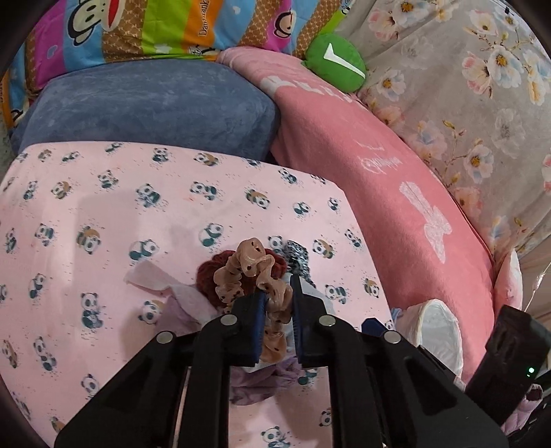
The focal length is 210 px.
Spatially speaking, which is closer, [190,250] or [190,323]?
[190,323]

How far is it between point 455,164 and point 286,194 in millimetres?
908

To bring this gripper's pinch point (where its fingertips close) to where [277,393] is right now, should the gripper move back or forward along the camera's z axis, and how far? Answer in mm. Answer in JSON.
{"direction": "forward", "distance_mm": 29}

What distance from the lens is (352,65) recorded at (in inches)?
31.53

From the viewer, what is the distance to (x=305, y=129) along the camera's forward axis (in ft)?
1.640

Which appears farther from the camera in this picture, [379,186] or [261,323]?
[379,186]

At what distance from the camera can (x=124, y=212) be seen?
190mm

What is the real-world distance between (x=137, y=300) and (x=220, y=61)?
841 mm

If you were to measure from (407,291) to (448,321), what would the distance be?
138 millimetres

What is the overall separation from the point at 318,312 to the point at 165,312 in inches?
4.96

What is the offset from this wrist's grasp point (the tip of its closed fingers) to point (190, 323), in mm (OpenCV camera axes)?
(-69, 40, 9)

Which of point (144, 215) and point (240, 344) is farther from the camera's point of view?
point (144, 215)

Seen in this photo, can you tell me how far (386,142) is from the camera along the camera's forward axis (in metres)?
0.644

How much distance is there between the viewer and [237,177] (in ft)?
0.967

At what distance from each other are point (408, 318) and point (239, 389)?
12.69 inches

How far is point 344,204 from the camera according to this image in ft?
1.255

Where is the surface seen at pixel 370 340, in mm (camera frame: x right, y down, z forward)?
(36, 45, 70)

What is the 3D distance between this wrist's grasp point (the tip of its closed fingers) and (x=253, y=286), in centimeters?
1.8

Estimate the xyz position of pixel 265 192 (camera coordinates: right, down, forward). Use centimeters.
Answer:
(-2.2, -4.9, 30.3)

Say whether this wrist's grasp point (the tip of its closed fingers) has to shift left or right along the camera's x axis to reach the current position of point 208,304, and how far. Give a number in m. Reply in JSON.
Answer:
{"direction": "left", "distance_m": 0.058}

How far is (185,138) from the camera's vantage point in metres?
0.420

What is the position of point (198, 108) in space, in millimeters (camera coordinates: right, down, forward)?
(-188, -269, 407)

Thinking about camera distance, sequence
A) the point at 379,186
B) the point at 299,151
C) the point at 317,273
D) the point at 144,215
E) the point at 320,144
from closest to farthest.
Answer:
the point at 144,215 < the point at 317,273 < the point at 379,186 < the point at 320,144 < the point at 299,151

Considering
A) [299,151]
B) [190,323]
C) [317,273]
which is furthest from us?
[299,151]

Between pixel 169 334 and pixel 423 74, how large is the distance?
1152mm

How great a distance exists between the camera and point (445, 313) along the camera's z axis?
334 mm

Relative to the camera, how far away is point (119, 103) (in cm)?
27.7
